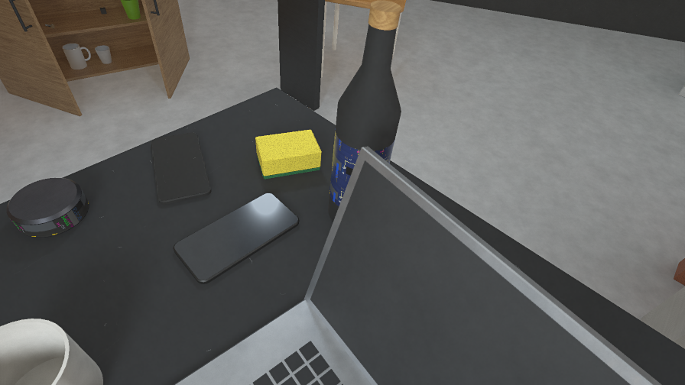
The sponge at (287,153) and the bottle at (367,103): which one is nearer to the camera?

The bottle, it seems.

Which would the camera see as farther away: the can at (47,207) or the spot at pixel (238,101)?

The spot at pixel (238,101) sits farther back.

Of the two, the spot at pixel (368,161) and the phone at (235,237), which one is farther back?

The phone at (235,237), I'd say.

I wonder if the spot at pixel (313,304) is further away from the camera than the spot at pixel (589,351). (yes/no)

Yes.

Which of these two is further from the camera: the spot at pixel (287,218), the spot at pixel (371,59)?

Looks like the spot at pixel (287,218).

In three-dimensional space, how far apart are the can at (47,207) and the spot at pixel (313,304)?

~36.8 cm

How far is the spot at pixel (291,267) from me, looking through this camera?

Close to 50.8 cm.

